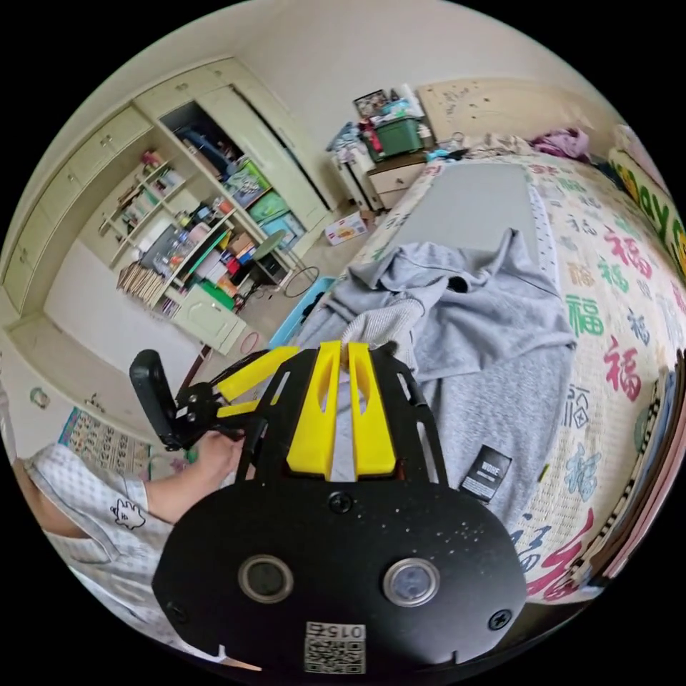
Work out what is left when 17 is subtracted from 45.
Subtracting 17 from 45 leaves 28.
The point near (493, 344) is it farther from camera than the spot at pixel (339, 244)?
No.
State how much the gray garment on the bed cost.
Can't tell from a photo.
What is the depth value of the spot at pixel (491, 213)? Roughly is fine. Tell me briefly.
Maybe 0.5 m.
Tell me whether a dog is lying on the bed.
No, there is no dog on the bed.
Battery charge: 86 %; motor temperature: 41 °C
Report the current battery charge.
86 %
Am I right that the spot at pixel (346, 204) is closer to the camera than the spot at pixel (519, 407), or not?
No.
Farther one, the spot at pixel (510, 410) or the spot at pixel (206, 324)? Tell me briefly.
That's the spot at pixel (206, 324).
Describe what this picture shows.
A black and yellow gripper is held over gray clothing on a bed with a colorful character-print cover, in a cluttered bedroom with cabinets and shelves.
